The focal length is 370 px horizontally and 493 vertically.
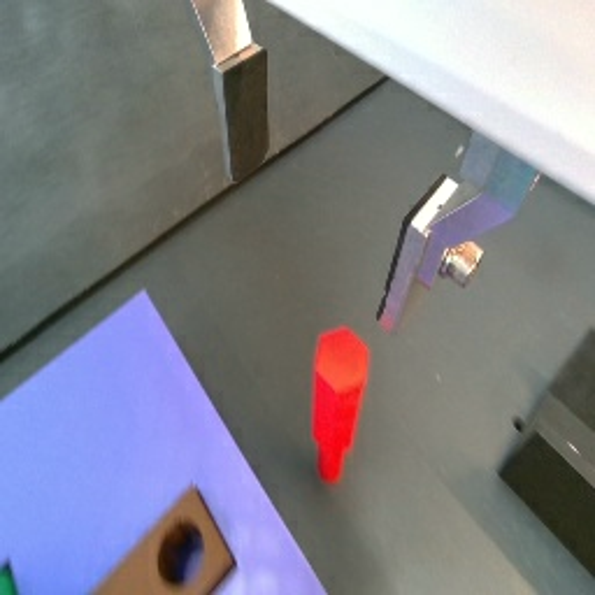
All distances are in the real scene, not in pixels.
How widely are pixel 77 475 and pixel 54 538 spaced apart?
2.1 cm

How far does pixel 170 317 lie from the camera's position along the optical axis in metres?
0.281

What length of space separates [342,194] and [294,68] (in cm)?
11.3

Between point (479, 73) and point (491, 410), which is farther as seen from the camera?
point (491, 410)

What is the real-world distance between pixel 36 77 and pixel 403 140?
0.323 metres

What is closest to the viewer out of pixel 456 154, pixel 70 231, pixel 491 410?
pixel 491 410

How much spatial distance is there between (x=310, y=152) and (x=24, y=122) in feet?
0.789

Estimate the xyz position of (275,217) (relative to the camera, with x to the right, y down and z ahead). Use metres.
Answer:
(-0.014, -0.056, 0.328)

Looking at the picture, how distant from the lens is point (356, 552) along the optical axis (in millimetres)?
202

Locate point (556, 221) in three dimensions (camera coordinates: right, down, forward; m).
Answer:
(0.234, -0.051, 0.316)

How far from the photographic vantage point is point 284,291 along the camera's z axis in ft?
0.947

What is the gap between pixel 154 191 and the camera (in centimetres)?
30.7

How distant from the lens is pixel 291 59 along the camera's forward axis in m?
0.363

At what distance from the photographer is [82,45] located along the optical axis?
0.911ft

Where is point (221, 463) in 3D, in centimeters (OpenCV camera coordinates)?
(-3.3, 5.9, 17.3)

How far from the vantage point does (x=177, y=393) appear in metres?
0.191

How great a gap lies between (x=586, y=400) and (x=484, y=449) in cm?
6.7

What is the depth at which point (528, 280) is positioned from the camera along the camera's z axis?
287 millimetres

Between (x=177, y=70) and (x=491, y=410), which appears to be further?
(x=177, y=70)

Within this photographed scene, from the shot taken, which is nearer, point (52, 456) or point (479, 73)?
point (479, 73)

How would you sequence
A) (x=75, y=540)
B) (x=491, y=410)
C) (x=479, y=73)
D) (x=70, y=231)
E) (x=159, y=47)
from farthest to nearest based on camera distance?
(x=159, y=47), (x=70, y=231), (x=491, y=410), (x=75, y=540), (x=479, y=73)

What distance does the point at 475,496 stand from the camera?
214 mm

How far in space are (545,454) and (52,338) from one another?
326mm
